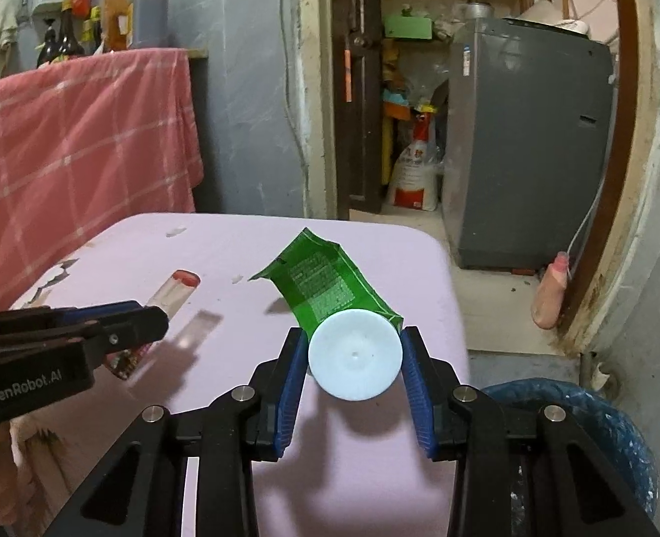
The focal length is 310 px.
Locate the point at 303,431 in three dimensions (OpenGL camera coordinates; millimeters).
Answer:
(-13, -77, -130)

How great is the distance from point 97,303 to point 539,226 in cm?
110.0

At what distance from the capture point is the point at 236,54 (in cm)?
47.8

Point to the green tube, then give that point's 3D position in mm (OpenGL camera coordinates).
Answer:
(325, 290), at (-2, -11, -150)

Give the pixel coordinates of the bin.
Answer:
(617,427)

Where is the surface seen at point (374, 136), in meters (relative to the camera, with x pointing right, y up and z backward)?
(0.190, 0.576, -1.250)

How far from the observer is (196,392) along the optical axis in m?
0.150

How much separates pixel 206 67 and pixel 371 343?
2.153 feet

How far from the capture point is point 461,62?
77.8cm

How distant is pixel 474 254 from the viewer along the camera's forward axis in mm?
969

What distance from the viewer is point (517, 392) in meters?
0.241

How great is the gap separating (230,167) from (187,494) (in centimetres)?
63.4

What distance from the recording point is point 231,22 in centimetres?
43.9

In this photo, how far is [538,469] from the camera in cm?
5.0

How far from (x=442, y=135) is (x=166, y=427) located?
1.470 metres

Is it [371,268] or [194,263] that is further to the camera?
[194,263]

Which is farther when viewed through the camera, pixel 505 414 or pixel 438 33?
pixel 438 33

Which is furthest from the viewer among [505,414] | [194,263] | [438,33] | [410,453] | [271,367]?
[438,33]

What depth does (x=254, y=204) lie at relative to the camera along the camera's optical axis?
0.661 m
